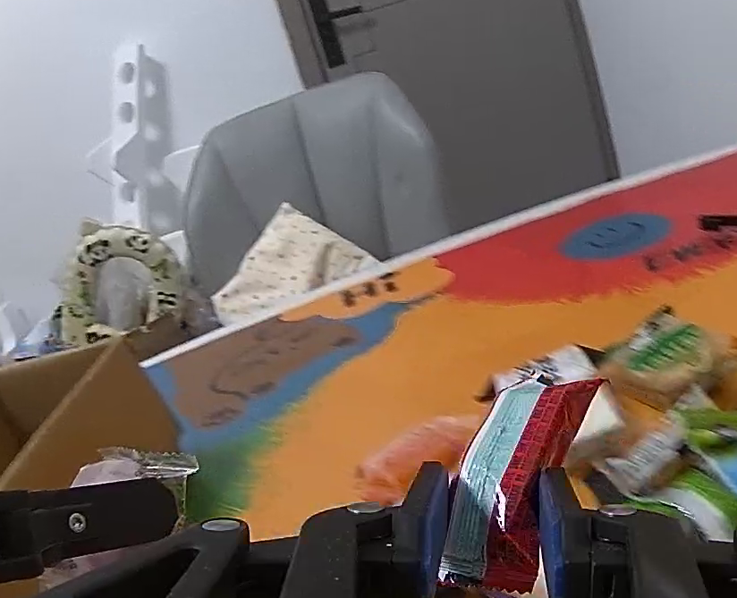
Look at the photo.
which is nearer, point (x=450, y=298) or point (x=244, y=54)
point (x=450, y=298)
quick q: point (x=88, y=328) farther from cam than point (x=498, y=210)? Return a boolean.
false
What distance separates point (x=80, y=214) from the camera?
2.0 m
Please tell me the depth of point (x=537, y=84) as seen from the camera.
2.0 m
